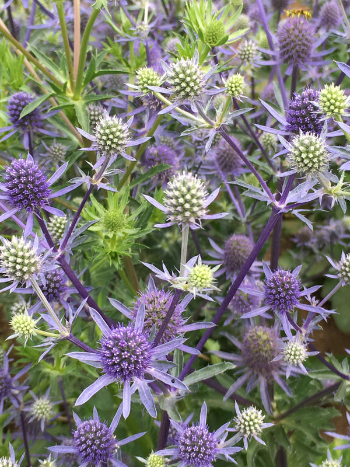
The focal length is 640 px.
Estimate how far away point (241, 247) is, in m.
0.340
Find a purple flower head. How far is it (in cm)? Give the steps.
Location: (128, 362)
Edges: (91, 316), (186, 389)
Span in pixels = √((186 - 91)² + (389 - 316)²) = 120 px
True span ≈ 4.3 cm
Distance = focal length · true span / span in pixels = 640 · 4.3 / 120 = 22.9 cm
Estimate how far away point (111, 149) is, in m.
0.250
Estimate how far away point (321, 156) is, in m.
0.238
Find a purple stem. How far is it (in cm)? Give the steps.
Location: (234, 286)
Edges: (181, 378), (277, 212)
Span in pixels = √((277 - 181)² + (378 - 212)²) = 192 px
True span ≈ 7.6 cm
Distance = focal length · true span / span in pixels = 640 · 7.6 / 192 = 25.3 cm
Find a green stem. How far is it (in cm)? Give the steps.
Location: (83, 55)
Edges: (75, 99), (94, 9)
Span in pixels = √((94 - 75)² + (99 - 9)²) = 92 px
True span ≈ 4.1 cm
Distance = focal length · true span / span in pixels = 640 · 4.1 / 92 = 28.5 cm
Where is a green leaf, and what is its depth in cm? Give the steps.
Location: (207, 372)
Edges: (184, 381), (233, 363)
Span in pixels = √((233 - 184)² + (381 - 363)²) = 52 px
True span ≈ 2.1 cm
Distance = focal length · true span / span in pixels = 640 · 2.1 / 52 = 25.8 cm
